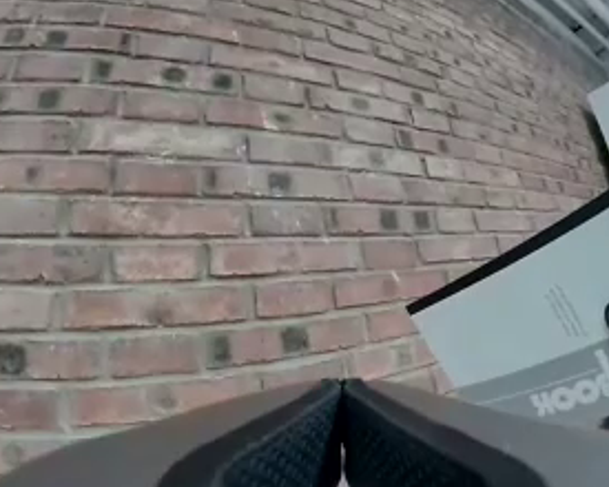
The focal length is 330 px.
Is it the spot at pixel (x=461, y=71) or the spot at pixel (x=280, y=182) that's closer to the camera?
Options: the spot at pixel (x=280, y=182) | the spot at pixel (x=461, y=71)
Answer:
the spot at pixel (x=280, y=182)
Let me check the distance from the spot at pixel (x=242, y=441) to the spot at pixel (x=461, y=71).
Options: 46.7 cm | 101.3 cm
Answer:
101.3 cm
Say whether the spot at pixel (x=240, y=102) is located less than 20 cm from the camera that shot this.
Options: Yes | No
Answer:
No
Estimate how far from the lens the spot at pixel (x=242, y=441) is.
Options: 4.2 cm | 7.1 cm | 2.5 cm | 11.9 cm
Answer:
7.1 cm
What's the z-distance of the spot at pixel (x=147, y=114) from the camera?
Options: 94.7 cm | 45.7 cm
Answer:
45.7 cm
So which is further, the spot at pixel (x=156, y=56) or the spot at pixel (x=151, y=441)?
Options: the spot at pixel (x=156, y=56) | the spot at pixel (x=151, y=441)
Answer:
the spot at pixel (x=156, y=56)
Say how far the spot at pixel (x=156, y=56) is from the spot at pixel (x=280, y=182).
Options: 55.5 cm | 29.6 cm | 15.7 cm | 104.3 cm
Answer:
29.6 cm
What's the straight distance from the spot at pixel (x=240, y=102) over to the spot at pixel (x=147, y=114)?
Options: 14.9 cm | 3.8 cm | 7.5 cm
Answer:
14.9 cm
